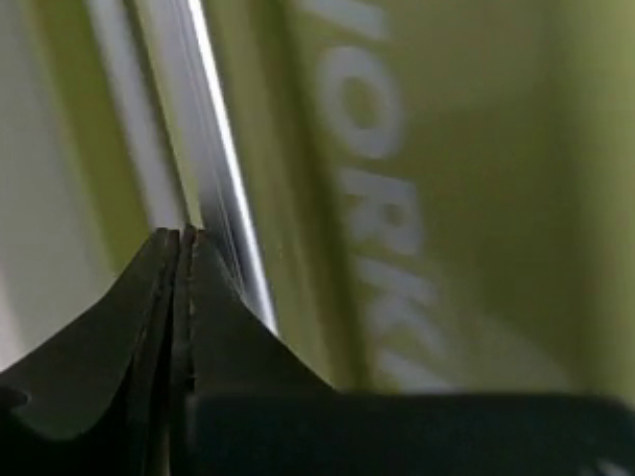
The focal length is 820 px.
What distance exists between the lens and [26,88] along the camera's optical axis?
0.809 feet

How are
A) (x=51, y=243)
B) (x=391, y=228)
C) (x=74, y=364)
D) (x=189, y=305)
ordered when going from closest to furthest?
(x=74, y=364) < (x=189, y=305) < (x=391, y=228) < (x=51, y=243)

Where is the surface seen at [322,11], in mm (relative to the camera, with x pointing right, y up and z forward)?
(1, 34, 119)

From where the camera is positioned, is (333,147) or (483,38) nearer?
(483,38)

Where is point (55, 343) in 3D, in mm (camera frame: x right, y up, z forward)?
(-30, -12, 91)

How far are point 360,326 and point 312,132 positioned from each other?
3.6cm

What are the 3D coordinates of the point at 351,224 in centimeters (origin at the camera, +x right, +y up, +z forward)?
(0.5, 0.2, 13.7)

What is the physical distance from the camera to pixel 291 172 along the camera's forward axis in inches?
5.48

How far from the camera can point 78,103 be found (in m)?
0.239

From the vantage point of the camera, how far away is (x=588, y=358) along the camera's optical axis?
10.8cm

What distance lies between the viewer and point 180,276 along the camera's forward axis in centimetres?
11.8

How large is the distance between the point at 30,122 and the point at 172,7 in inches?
5.23

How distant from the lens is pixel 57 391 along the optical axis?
7.6 cm

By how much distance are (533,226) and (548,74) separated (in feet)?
0.068

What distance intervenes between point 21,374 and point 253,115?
0.223ft

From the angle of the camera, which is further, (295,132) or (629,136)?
(295,132)

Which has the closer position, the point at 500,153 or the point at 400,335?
the point at 500,153

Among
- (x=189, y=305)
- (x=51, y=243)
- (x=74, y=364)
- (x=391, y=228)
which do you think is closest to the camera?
(x=74, y=364)

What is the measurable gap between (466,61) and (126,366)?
5.4 cm

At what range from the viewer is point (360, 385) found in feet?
0.513

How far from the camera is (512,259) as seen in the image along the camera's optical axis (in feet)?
0.361

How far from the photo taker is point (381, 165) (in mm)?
124

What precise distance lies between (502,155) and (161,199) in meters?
0.117
